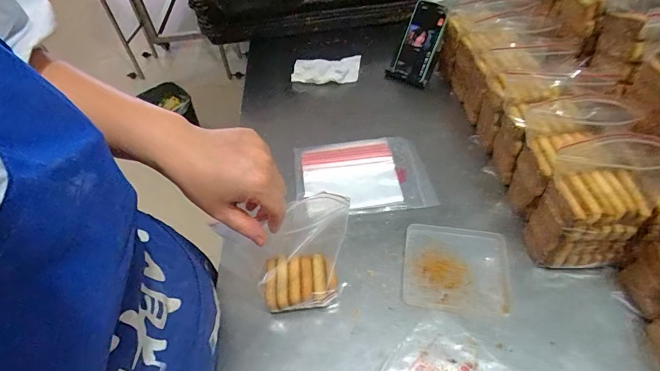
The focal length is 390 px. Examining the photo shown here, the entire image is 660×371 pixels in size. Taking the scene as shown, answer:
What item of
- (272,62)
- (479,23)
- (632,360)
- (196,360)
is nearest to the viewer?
(196,360)

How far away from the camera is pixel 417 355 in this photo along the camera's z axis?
1.620 feet

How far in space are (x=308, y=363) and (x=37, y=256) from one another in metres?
0.397

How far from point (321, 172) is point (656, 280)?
1.584ft

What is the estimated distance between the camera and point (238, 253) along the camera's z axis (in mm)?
556

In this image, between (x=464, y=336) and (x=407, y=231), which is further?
(x=407, y=231)

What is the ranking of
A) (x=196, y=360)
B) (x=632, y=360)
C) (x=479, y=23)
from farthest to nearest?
(x=479, y=23) > (x=632, y=360) > (x=196, y=360)

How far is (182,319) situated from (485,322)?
0.379m

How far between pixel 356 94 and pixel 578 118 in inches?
18.57

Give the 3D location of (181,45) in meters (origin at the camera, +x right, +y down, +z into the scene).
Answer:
(-0.971, -0.919, 2.536)

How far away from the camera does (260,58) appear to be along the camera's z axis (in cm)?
92.2

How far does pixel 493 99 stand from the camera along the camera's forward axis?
67.5cm

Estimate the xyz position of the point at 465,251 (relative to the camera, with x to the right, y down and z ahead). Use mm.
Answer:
(203, 99, 581)

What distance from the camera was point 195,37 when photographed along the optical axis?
2.462 metres

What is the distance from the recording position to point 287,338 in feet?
1.714

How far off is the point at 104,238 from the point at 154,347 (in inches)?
6.84

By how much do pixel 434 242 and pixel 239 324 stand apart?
30.9 cm

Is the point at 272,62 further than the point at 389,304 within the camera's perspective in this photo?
Yes

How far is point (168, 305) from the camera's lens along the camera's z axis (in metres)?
0.373

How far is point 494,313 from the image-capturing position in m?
0.521

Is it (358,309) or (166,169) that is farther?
(358,309)

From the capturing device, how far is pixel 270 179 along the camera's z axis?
0.363 metres

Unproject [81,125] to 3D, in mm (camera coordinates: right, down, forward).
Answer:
(-152, -37, 236)
